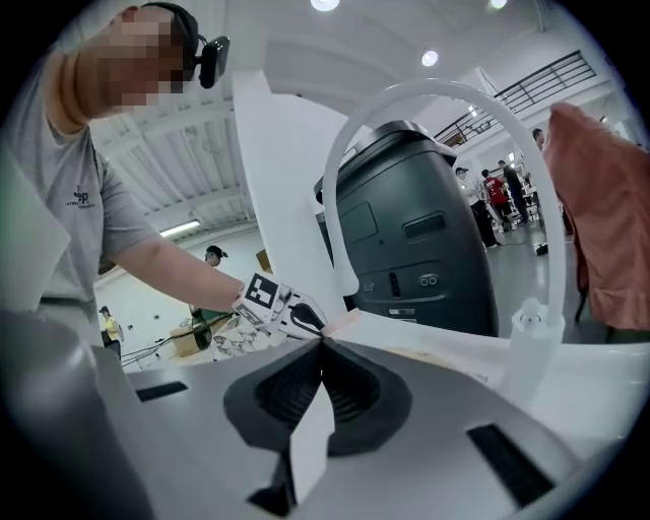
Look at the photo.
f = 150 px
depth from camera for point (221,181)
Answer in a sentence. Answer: It's roughly 2.22 m from the lens.
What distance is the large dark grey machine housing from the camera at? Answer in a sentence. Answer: Its depth is about 0.44 m.
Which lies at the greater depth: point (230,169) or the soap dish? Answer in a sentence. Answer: I can't see the soap dish here.
